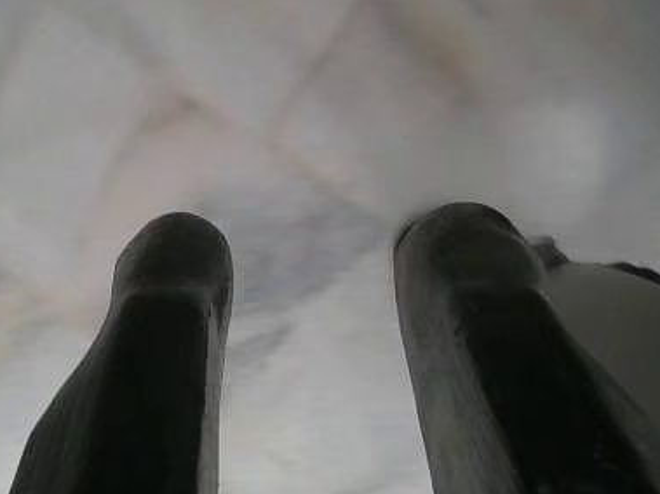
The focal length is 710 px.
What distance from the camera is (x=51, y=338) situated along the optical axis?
65.4 cm

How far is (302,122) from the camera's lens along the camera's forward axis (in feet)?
2.006

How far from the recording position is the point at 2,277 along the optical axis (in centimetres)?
65.2

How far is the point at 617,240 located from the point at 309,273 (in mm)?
261

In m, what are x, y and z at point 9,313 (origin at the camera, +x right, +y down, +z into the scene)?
(-0.307, 0.065, 0.655)

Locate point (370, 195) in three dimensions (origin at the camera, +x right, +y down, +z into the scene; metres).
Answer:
(0.033, -0.045, 0.616)

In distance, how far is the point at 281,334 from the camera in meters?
0.640

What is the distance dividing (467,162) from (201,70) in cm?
24.4

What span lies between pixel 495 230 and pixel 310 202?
530mm

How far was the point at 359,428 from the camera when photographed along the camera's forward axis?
64.8cm

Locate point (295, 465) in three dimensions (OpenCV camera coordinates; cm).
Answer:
(-3.3, 20.1, 65.9)

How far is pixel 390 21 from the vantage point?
0.598 m

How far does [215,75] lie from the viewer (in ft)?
2.007

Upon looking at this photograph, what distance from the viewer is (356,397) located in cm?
64.4

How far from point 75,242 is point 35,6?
221mm

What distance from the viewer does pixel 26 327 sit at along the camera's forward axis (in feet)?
2.149

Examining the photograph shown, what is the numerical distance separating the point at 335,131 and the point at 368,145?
0.101 feet

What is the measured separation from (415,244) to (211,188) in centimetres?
54.2
